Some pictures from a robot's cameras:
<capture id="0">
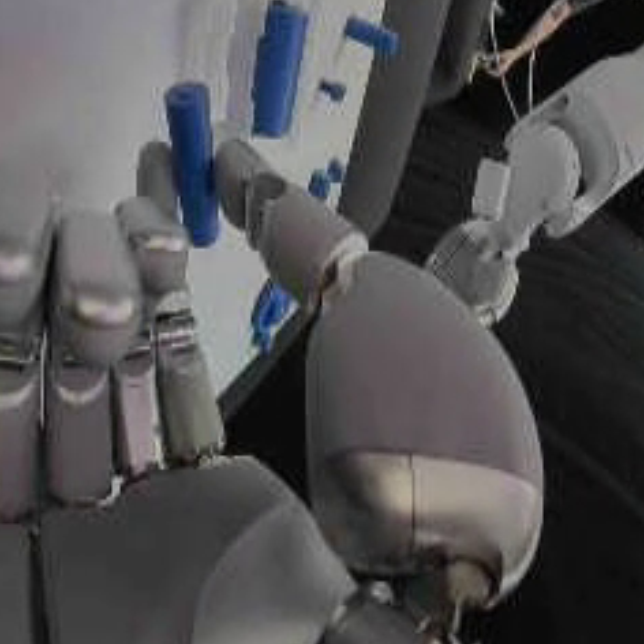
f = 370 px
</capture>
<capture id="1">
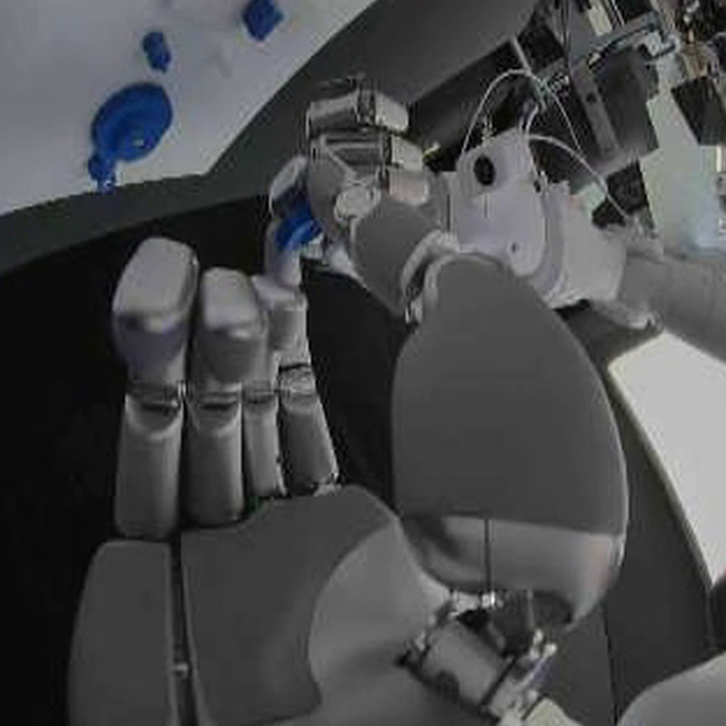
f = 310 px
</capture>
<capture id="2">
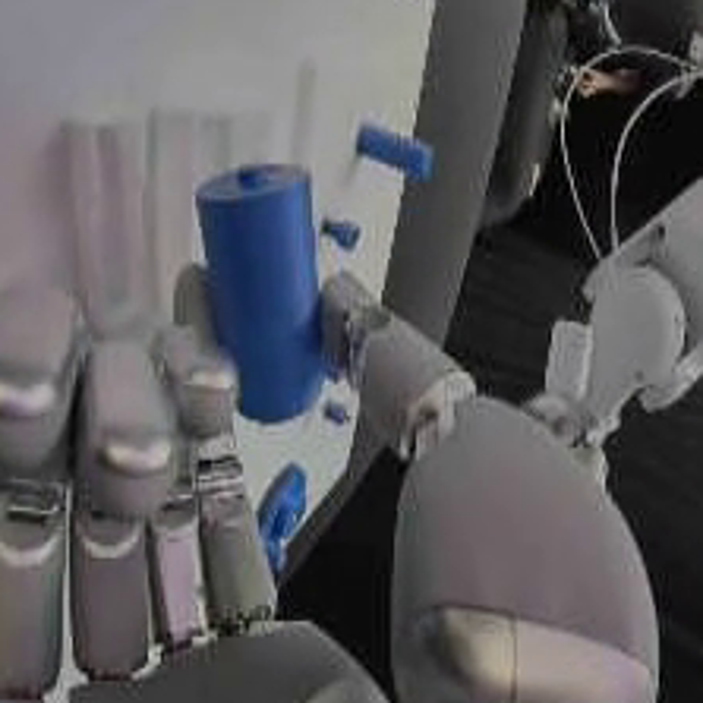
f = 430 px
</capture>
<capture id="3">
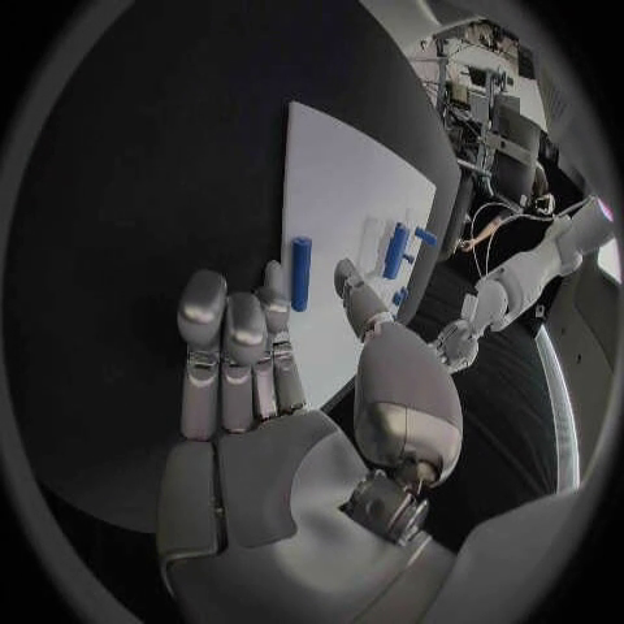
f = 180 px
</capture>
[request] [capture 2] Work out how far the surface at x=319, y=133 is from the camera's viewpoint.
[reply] 7.9 inches
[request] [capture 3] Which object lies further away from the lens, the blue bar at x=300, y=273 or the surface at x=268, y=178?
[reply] the blue bar at x=300, y=273
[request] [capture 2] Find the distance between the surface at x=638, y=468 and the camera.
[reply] 55.7 inches
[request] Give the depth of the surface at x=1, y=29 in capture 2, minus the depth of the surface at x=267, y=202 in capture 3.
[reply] -1.6 inches
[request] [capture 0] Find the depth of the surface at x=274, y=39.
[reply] 6.2 inches
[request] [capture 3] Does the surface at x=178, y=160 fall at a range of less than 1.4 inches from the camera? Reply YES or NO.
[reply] NO
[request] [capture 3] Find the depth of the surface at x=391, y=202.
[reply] 7.6 inches
